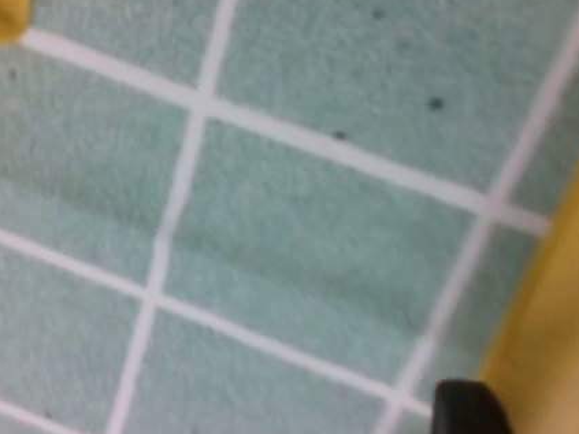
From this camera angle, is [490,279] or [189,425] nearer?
[490,279]

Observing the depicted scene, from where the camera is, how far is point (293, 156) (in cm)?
13.0

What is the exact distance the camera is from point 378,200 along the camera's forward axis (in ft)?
0.425

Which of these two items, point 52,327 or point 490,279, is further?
point 52,327

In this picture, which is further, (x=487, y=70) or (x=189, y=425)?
(x=189, y=425)

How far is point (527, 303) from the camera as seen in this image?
0.409ft

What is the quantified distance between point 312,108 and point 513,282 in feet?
0.136

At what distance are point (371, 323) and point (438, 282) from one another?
0.55 inches

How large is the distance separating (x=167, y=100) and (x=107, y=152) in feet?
0.050

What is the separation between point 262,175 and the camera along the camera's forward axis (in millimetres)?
133

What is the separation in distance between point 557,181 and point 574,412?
0.118 feet

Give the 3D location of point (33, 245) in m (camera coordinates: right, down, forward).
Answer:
(-0.046, 0.005, 0.150)

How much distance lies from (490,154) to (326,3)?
0.106ft

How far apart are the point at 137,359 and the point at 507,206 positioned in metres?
0.074

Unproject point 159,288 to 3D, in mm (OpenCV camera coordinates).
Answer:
(-23, 13, 147)

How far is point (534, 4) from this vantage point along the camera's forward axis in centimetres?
11.2

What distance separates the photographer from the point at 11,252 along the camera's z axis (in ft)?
0.499

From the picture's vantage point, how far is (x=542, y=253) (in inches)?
4.90

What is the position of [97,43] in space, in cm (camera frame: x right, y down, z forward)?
(-3.0, -2.7, 13.0)

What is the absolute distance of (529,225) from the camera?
0.411ft

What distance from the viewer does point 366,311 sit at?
5.46 inches
